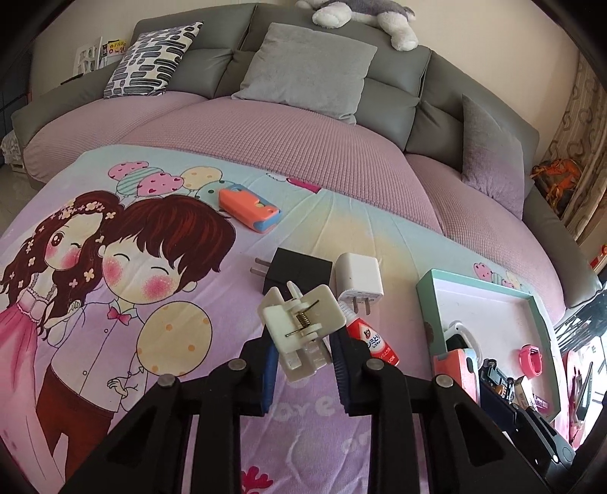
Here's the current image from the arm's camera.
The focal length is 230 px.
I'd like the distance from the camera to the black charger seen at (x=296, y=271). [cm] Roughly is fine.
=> 19cm
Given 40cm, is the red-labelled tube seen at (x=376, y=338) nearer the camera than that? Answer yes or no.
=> Yes
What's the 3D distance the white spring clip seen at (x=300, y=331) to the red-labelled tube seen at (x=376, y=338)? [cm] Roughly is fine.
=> 10cm
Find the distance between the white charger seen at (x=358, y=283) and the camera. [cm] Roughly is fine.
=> 20cm
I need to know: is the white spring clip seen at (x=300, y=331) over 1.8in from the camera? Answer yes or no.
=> Yes
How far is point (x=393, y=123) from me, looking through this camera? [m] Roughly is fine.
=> 0.72m
